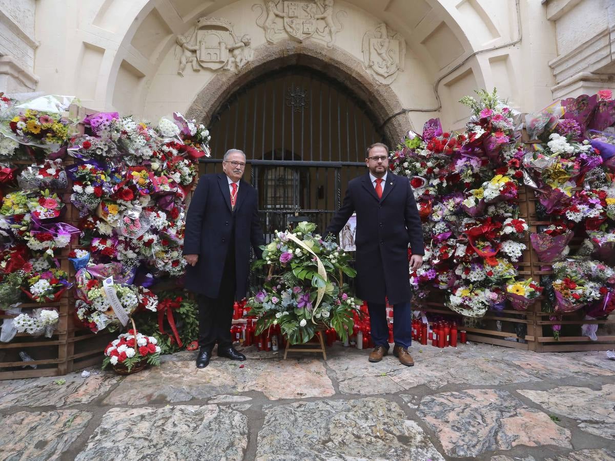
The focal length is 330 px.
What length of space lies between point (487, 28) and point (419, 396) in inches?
209

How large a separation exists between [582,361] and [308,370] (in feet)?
8.29

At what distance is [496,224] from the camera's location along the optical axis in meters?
3.54

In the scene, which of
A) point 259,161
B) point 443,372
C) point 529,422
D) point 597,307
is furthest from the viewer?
point 259,161

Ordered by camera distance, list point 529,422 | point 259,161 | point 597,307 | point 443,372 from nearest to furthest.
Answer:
1. point 529,422
2. point 443,372
3. point 597,307
4. point 259,161

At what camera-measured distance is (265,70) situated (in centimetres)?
560

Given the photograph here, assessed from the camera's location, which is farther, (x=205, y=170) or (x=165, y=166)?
(x=205, y=170)

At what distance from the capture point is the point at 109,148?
2936 mm

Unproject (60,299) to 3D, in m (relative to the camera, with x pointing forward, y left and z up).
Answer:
(2.77, 2.10, -0.59)

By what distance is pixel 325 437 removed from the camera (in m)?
1.86

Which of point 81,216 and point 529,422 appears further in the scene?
point 81,216

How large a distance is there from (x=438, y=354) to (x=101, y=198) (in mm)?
3475

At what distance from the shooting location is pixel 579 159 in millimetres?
3359

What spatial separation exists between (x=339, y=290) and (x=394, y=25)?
4.95 m

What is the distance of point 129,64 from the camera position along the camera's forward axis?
466 centimetres

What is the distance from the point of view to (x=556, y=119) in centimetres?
347

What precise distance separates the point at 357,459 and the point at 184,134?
3473mm

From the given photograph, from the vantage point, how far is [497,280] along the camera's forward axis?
11.5 ft

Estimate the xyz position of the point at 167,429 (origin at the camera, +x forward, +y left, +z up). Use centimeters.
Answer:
(191, 81, -115)

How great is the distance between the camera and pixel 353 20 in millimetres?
5662

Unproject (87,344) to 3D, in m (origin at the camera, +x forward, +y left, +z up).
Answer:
(3.01, 2.03, -1.06)

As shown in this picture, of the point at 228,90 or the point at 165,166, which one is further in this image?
the point at 228,90

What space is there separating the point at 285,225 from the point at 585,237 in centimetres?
352
